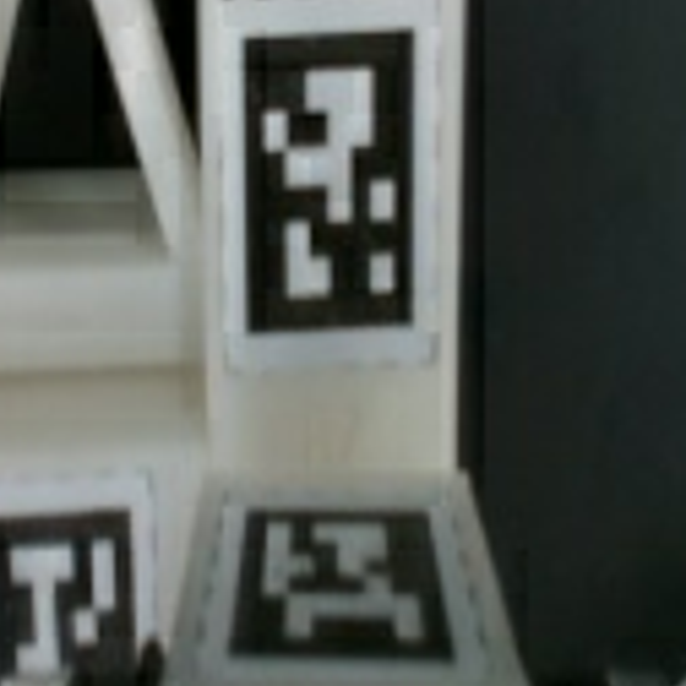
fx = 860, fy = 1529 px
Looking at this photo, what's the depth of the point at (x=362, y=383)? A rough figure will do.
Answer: Depth: 11 cm.
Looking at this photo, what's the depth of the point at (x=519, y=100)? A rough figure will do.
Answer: Depth: 20 cm.
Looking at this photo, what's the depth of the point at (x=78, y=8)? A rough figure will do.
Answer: Depth: 19 cm.
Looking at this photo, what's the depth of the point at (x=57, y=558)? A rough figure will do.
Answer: Depth: 11 cm.
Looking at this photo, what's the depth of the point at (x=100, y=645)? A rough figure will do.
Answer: Depth: 11 cm.
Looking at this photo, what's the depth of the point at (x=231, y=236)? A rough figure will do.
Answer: Depth: 11 cm.
